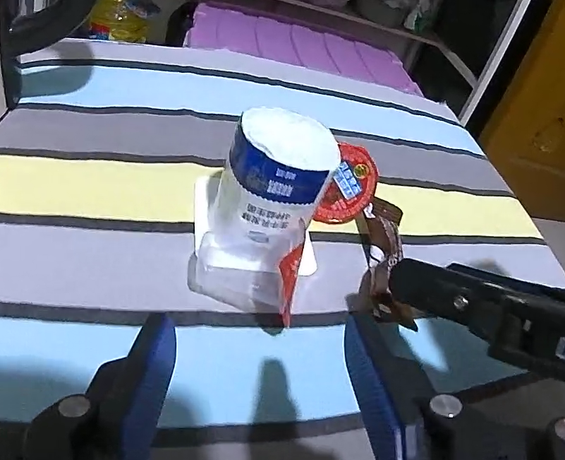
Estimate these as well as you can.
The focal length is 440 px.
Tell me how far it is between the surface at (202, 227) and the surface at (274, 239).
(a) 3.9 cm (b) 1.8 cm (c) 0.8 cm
(a) 3.9 cm

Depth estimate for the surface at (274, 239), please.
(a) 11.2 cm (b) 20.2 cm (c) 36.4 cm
(b) 20.2 cm

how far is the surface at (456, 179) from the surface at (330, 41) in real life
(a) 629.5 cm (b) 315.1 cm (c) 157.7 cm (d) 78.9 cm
(d) 78.9 cm

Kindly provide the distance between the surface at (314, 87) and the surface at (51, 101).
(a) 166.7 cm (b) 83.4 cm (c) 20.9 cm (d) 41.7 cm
(c) 20.9 cm

